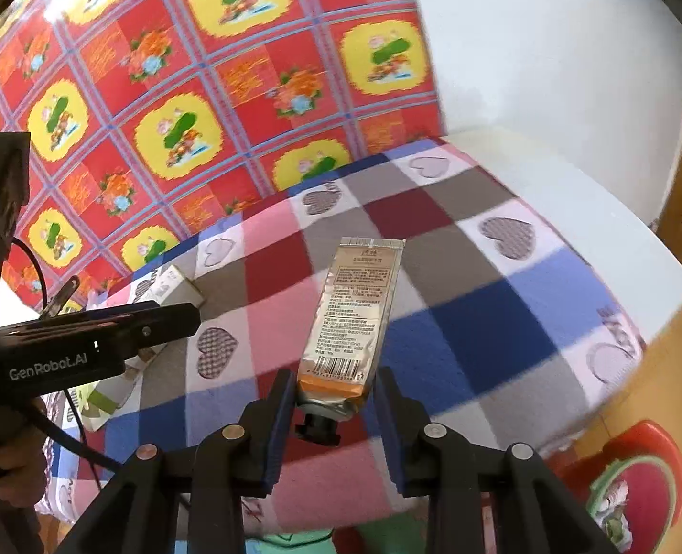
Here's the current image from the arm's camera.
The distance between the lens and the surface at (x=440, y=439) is 3in.
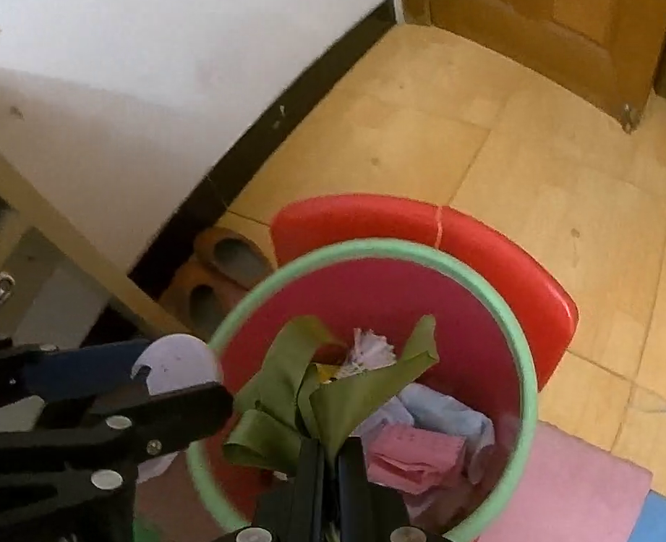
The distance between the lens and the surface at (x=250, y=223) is 41in.
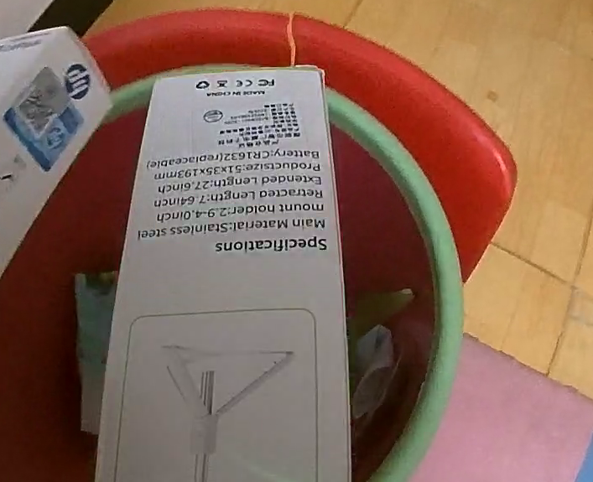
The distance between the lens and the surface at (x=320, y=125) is 5in.
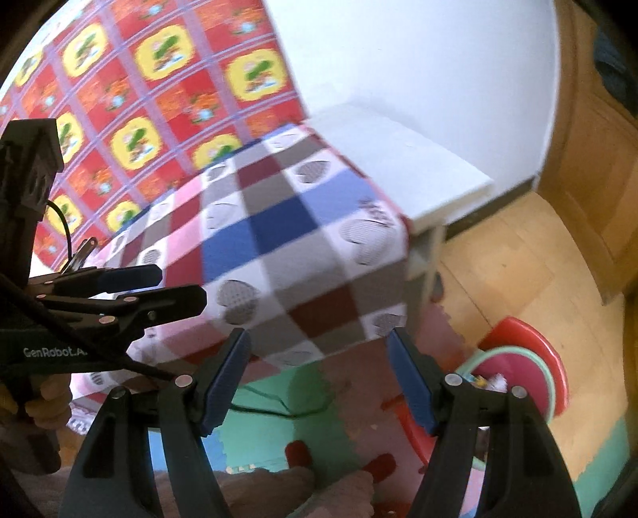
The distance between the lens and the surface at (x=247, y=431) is 33in.
